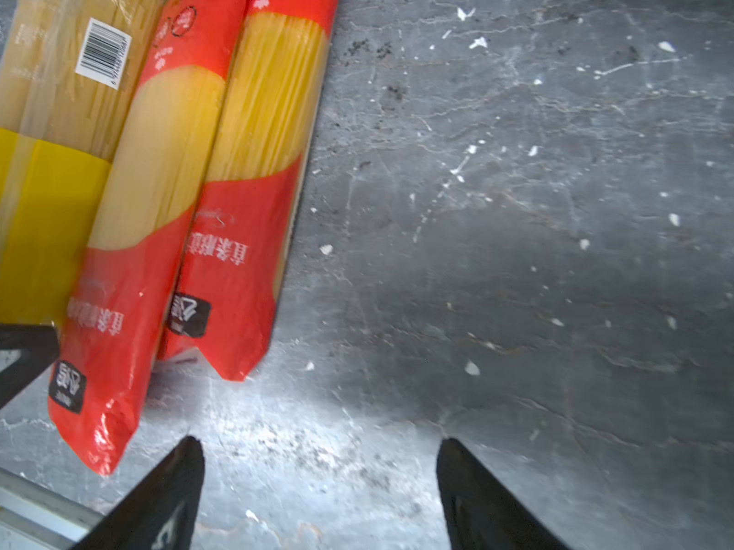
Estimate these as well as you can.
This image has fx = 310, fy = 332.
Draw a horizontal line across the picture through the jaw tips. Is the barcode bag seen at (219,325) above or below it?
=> Above
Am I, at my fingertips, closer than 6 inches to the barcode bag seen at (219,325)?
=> Yes
